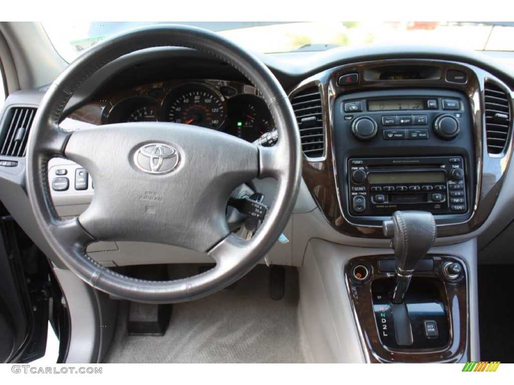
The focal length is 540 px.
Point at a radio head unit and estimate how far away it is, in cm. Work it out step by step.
Position in the image: (406, 185)
Edge pixels: (348, 185), (465, 185)
Size in the image = 465 − 348 = 117 px
True size ≈ 20.5 cm
Depth = focal length × true size / size in the image = 540 × 20.5 / 117 = 94.6 cm
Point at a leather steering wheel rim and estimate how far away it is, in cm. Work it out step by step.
Position in the image: (166, 134)
Edge pixels: (26, 183), (299, 165)
Size in the image = √((299 − 26)² + (183 − 165)²) = 274 px
True size ≈ 38.1 cm
Depth = focal length × true size / size in the image = 540 × 38.1 / 274 = 75.1 cm
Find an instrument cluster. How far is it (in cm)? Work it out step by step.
Position in the image: (194, 106)
Edge pixels: (100, 101), (270, 113)
Size in the image = √((270 − 100)² + (113 − 101)²) = 170 px
True size ≈ 31.7 cm
Depth = focal length × true size / size in the image = 540 × 31.7 / 170 = 100.7 cm
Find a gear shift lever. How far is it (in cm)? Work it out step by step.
Position in the image: (408, 244)
Edge pixels: (397, 303), (414, 211)
Size in the image = √((414 − 397)² + (303 − 211)²) = 94 px
True size ≈ 14.7 cm
Depth = focal length × true size / size in the image = 540 × 14.7 / 94 = 84.4 cm
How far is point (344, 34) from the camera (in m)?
1.057
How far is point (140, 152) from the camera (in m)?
0.757
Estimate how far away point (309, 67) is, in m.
0.934
